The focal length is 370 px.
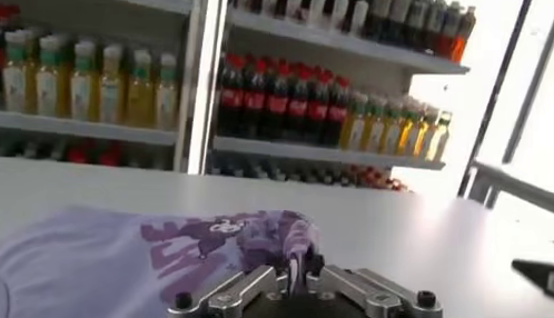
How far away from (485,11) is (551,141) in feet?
3.611

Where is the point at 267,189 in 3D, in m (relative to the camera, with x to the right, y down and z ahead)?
(-0.015, 0.047, 0.559)

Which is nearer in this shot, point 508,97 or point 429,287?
point 429,287

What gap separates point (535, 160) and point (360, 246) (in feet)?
8.484

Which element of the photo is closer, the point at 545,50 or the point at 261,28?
the point at 261,28

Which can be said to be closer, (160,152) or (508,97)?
(160,152)

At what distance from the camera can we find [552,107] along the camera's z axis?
2.352 meters

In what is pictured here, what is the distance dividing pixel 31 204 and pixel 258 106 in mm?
797

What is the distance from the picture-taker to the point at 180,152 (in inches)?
41.26

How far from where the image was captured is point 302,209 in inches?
20.24

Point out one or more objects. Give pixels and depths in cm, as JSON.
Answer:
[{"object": "T-shirt", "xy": [82, 285], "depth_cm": 27.1}]

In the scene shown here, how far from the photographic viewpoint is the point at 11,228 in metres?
0.332

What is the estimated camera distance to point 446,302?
36.7 centimetres

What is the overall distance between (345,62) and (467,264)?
3.910 feet

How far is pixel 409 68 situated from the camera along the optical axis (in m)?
1.626

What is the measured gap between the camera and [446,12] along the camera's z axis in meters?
1.253

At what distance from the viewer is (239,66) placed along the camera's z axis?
1076 mm

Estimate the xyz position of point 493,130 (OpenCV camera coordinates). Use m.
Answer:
(1.339, -0.174, 2.263)
